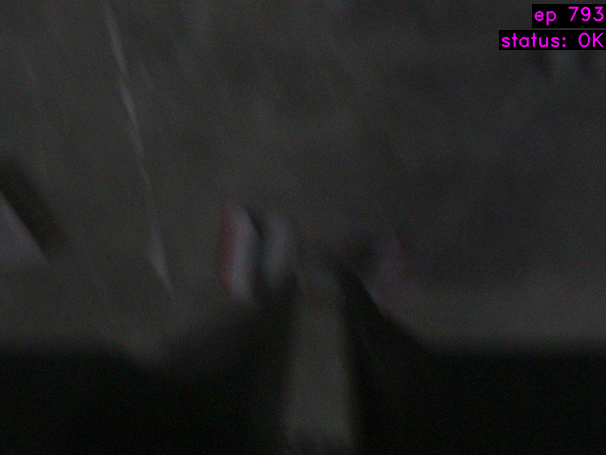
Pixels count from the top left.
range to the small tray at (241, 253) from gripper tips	3.2 cm
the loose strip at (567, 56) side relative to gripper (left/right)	right
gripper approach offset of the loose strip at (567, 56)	3.8 cm
